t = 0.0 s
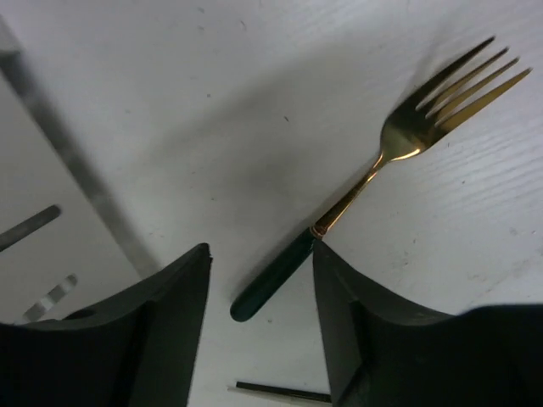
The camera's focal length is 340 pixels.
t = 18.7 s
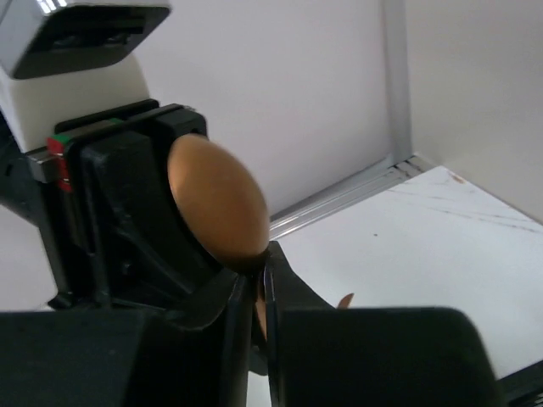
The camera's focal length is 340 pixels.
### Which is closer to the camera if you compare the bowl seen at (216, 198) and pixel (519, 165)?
the bowl seen at (216, 198)

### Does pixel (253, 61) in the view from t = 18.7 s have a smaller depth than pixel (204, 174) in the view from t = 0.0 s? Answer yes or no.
no

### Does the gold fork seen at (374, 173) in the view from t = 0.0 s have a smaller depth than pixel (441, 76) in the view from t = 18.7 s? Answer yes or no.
yes

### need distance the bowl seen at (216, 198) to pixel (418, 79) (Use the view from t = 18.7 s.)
0.642 m

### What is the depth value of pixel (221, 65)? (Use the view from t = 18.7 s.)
0.582 m

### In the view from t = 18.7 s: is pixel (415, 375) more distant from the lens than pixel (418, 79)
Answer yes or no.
no

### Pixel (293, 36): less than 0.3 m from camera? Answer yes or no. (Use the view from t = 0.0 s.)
yes

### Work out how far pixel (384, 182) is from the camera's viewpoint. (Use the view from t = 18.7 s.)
0.711 m

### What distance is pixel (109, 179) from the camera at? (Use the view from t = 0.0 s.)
0.188 m

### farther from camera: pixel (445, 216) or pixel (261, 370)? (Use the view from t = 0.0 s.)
pixel (261, 370)

